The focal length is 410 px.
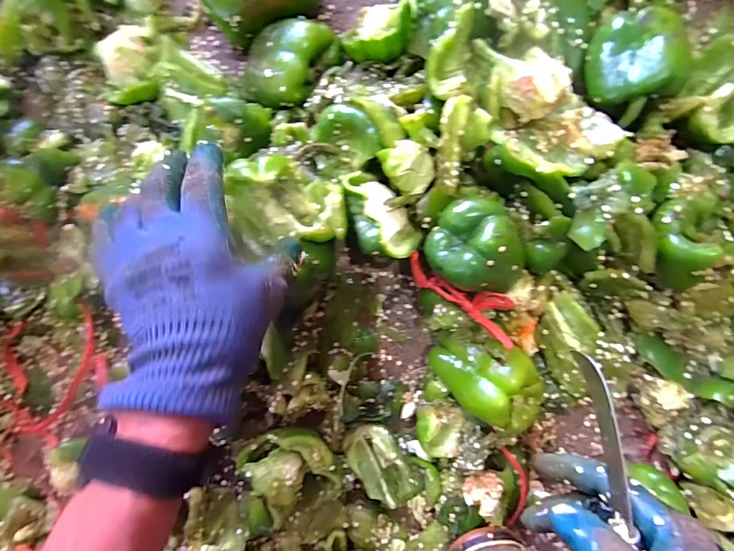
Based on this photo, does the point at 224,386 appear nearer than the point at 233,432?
Yes

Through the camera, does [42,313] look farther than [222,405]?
Yes

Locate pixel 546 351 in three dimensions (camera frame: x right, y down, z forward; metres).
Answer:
(0.159, 0.067, 0.361)

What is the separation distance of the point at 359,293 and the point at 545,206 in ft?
0.589

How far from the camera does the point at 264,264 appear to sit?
0.870 ft

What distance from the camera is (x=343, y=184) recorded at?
32.1 cm

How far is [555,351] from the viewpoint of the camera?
0.357 meters

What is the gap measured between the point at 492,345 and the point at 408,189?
14.5 cm

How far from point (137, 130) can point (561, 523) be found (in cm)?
49.3

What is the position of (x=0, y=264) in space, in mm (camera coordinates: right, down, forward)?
(-369, -11, 412)

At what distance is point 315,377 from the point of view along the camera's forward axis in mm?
372

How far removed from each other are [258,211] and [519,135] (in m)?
0.221

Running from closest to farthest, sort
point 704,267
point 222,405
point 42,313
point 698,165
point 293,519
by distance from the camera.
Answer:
point 222,405 < point 704,267 < point 698,165 < point 293,519 < point 42,313

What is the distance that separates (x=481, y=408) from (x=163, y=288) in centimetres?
24.8

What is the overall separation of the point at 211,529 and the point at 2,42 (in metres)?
0.527

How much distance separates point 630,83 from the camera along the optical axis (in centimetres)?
31.8

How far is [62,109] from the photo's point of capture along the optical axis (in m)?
0.411

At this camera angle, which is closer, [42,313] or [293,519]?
[293,519]

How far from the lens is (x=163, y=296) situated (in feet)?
0.752

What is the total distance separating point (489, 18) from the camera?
0.335 meters

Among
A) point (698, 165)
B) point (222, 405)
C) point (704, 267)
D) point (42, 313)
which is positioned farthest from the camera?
point (42, 313)

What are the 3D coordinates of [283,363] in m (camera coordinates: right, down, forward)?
(-0.074, 0.078, 0.363)

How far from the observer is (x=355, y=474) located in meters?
0.381
